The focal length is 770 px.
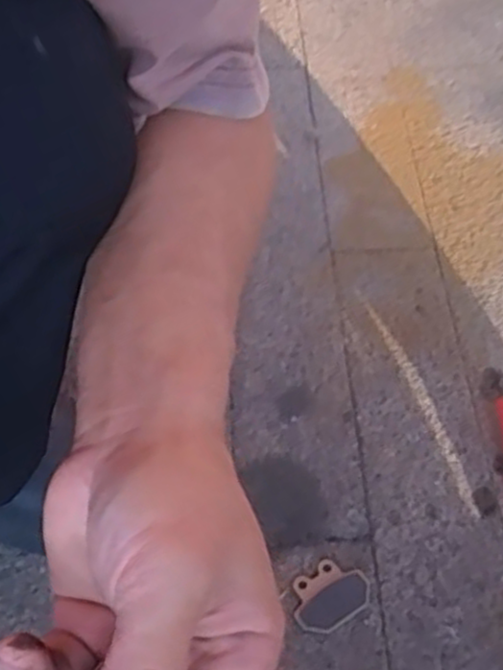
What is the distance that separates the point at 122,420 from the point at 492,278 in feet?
1.735

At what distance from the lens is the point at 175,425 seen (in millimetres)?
244

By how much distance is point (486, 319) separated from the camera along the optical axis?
672 millimetres

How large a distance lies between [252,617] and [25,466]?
11.99 inches

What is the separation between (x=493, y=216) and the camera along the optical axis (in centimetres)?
74.8

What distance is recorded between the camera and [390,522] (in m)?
0.555

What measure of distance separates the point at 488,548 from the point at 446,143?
45.0 centimetres

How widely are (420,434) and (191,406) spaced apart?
38.5cm

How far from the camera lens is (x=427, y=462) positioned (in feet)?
1.919

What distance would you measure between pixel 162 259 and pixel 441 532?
0.351 meters

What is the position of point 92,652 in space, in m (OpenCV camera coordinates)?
(-0.052, 0.105, 0.244)

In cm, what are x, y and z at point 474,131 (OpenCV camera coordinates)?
(23.4, -20.9, 82.4)

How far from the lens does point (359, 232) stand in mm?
743

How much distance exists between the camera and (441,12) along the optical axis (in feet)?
3.178

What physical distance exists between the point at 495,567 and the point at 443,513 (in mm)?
54

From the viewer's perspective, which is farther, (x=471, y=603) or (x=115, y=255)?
(x=471, y=603)

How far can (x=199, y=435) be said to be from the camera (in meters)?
0.245

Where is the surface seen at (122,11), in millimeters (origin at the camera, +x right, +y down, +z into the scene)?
(-43, -107, 274)

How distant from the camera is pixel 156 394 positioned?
252mm
